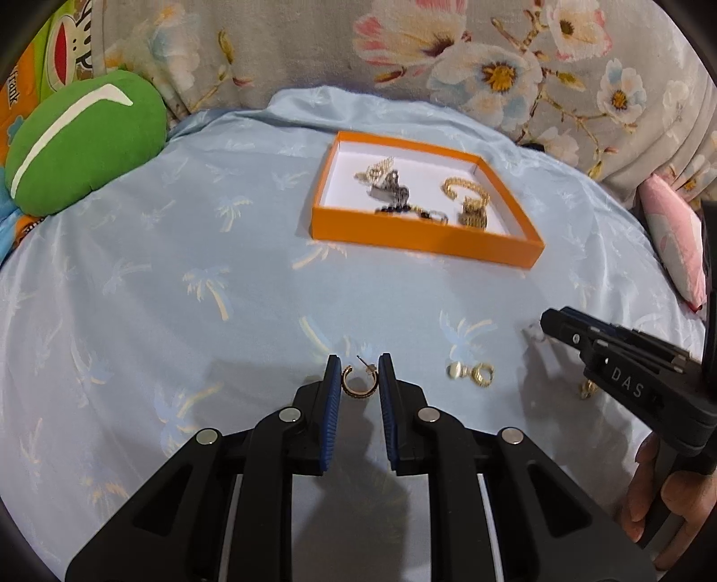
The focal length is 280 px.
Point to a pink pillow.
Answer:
(676, 241)

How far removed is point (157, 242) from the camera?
19.4 cm

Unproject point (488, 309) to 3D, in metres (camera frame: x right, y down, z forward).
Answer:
(0.096, 0.014, 0.188)

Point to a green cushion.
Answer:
(81,143)

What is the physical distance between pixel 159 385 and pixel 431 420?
5.56 inches

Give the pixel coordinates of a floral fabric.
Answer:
(447, 53)

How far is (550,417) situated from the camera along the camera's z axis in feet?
0.430

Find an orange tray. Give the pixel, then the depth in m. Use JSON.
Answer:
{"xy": [420, 234], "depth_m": 0.209}

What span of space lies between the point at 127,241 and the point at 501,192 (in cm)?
40.7

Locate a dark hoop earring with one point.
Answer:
(358, 382)

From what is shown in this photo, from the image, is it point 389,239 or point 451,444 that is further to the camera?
point 389,239

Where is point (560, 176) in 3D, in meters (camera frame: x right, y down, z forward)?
(0.375, -0.211, 0.378)

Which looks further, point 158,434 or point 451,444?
point 158,434

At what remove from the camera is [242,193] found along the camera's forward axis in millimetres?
252

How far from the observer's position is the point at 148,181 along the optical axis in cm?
25.8

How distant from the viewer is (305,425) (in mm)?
72

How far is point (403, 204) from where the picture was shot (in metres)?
0.271

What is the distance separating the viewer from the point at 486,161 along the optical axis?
0.358 metres

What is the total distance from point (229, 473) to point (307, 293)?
0.425 ft

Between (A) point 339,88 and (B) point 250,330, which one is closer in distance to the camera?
(B) point 250,330

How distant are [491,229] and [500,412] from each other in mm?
197

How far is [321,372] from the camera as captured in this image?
14.2 cm
